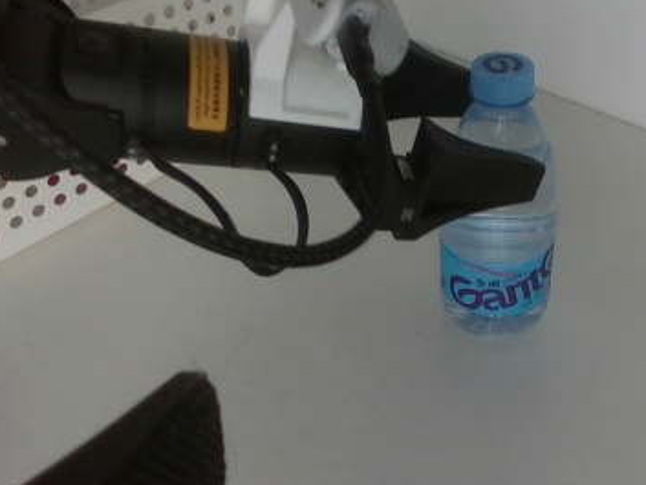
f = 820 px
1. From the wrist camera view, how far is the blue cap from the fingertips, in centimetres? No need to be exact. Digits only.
31
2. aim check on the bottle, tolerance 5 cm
Nope.
